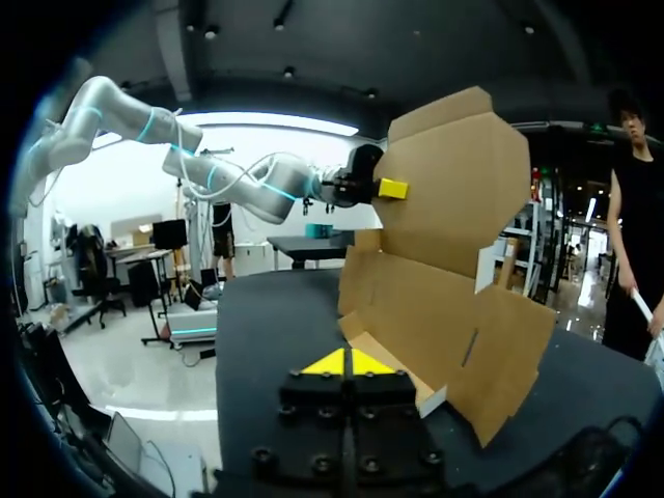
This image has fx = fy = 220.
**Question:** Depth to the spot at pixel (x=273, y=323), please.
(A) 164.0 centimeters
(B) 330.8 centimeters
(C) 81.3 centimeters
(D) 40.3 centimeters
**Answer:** (D)

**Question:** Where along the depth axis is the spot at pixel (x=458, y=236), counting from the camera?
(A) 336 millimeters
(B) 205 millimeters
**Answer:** (B)

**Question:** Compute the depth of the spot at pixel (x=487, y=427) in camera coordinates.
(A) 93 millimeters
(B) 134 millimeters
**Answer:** (B)

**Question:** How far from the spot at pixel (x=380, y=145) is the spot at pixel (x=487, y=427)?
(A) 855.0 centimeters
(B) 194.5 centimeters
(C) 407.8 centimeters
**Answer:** (C)

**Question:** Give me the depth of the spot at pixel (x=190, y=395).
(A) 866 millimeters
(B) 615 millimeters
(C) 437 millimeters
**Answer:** (A)

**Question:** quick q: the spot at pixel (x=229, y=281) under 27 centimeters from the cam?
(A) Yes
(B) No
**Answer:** (B)

